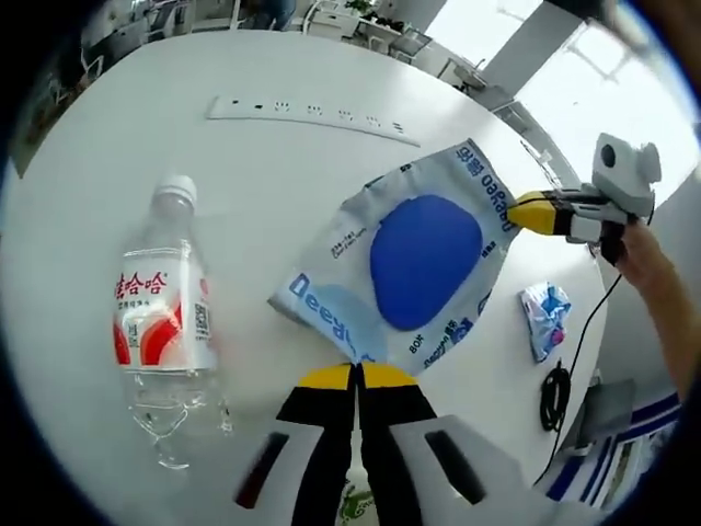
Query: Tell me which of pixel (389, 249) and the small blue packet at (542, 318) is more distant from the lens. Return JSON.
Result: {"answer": "small blue packet at (542, 318)"}
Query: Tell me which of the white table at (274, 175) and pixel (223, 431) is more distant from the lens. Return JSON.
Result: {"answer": "white table at (274, 175)"}
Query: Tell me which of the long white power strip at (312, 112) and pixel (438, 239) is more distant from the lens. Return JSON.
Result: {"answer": "long white power strip at (312, 112)"}
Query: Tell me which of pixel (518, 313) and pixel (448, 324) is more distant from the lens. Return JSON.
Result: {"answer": "pixel (518, 313)"}
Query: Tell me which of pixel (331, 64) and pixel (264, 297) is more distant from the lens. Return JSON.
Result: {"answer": "pixel (331, 64)"}
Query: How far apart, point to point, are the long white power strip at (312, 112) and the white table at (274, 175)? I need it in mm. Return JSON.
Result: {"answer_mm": 128}
